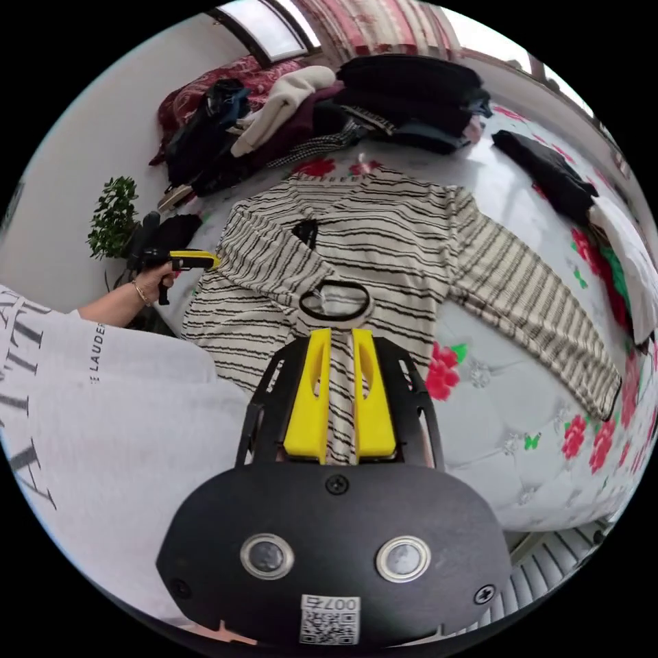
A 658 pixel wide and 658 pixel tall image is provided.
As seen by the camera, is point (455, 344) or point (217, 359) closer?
point (455, 344)

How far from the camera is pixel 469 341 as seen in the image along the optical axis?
0.688 ft

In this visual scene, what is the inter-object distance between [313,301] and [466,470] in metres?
0.32

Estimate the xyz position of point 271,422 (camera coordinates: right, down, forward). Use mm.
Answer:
(-22, 33, 67)

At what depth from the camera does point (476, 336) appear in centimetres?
20.8

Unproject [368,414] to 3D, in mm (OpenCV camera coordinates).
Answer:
(14, 30, 69)

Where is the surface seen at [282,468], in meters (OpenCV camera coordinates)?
(-0.014, 0.039, 0.048)

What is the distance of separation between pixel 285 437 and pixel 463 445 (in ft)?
0.79

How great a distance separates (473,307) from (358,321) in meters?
0.16

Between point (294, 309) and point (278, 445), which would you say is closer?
point (278, 445)

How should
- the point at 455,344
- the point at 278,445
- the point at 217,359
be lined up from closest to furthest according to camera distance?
the point at 278,445 < the point at 455,344 < the point at 217,359

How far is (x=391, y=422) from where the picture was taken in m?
0.07

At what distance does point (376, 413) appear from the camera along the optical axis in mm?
69

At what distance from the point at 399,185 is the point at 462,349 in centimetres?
30.5

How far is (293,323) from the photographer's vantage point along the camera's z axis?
282mm

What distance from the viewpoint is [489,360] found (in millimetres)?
197

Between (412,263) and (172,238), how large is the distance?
665 mm

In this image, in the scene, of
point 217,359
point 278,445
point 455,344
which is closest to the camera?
point 278,445

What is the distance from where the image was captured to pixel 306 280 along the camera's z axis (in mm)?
281

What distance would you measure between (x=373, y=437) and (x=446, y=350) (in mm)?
204

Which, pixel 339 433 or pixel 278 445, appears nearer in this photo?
pixel 278 445

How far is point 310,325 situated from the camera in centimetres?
27.1

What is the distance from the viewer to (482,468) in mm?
167
